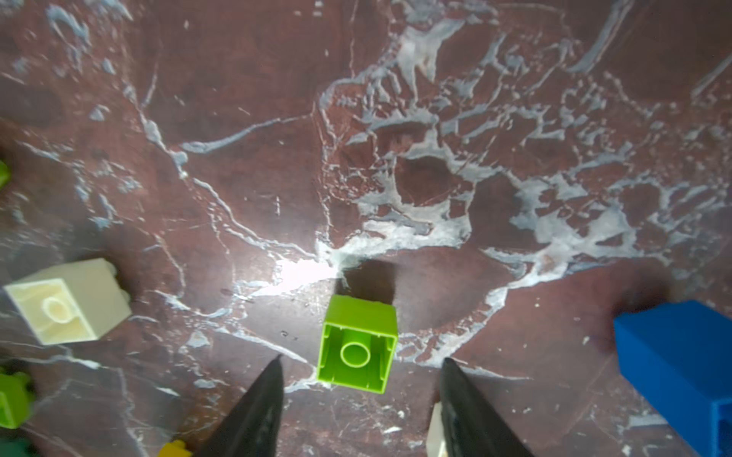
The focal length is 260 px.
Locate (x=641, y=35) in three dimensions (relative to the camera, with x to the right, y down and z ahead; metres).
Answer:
(0.097, -0.061, 0.088)

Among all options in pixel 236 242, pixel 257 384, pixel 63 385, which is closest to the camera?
pixel 257 384

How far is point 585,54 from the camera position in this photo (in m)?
0.091

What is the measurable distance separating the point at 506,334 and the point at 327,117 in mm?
130

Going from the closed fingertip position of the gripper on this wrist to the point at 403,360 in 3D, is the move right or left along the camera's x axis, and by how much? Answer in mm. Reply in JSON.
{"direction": "right", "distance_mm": 23}

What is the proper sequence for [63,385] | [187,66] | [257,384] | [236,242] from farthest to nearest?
1. [63,385]
2. [236,242]
3. [187,66]
4. [257,384]

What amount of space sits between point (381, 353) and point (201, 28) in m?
0.146

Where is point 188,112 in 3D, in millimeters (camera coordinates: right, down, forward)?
(-73, -44, 109)

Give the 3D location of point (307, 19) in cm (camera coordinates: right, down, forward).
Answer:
(-1.9, -7.1, 9.5)

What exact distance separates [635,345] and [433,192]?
0.348ft

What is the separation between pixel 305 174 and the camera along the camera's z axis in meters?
0.113

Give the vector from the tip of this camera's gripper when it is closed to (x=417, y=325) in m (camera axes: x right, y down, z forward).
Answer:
(0.029, -0.002, 0.038)

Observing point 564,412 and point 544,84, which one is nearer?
point 544,84

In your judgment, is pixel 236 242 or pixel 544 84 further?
pixel 236 242

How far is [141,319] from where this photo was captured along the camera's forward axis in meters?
0.147

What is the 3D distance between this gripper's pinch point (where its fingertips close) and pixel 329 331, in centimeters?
2.6

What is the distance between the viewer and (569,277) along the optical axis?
0.388ft

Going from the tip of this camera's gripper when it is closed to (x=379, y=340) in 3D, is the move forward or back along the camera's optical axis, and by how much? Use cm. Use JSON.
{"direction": "forward", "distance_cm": 2.5}

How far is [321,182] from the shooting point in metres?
0.114

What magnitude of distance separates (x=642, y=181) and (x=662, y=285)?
0.161 feet

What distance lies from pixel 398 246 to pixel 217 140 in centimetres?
9.2

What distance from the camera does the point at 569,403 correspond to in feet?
0.462

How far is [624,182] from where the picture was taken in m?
0.104

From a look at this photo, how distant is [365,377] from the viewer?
0.118 metres

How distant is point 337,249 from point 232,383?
0.109m

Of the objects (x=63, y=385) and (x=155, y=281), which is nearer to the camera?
(x=155, y=281)

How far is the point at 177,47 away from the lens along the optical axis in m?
0.102
